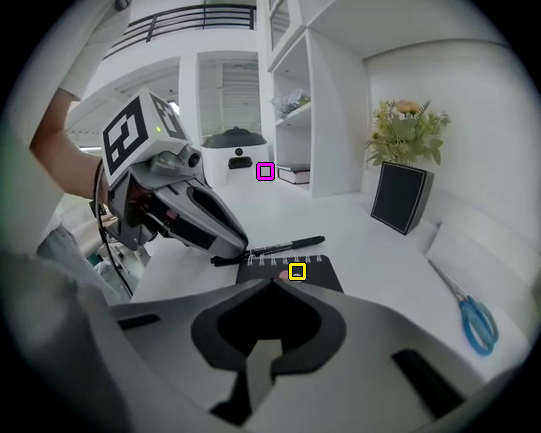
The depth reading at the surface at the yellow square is 132 mm.
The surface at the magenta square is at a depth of 953 mm.
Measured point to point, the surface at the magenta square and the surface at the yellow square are 922 mm apart.
